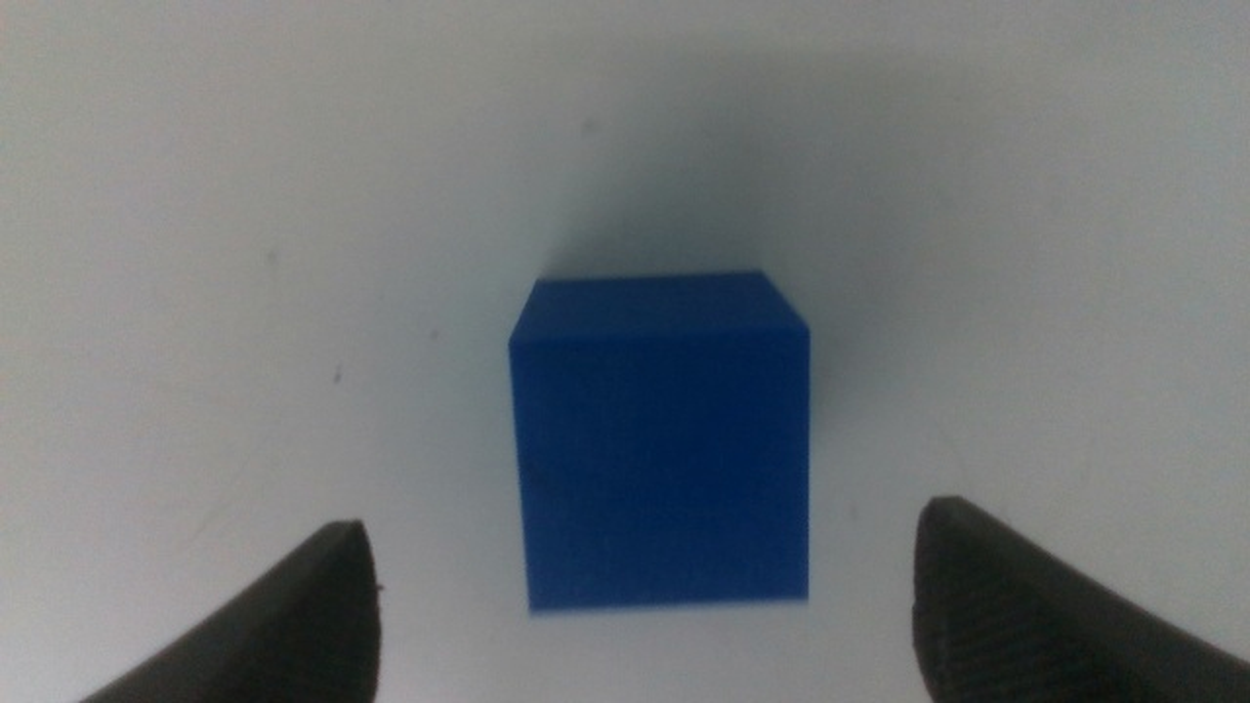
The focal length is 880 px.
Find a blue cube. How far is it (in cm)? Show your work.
Location: (657, 360)
Edge pixels: (518, 447), (807, 434)
Size in pixels = sqrt((807 - 518)^2 + (447 - 434)^2) = 289 px
True size ≈ 4.7 cm
Distance = focal length * true size / size in pixels = 880 * 4.7 / 289 = 14.3 cm
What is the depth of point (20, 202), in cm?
18.3
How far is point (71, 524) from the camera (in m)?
0.20
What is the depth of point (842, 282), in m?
0.19
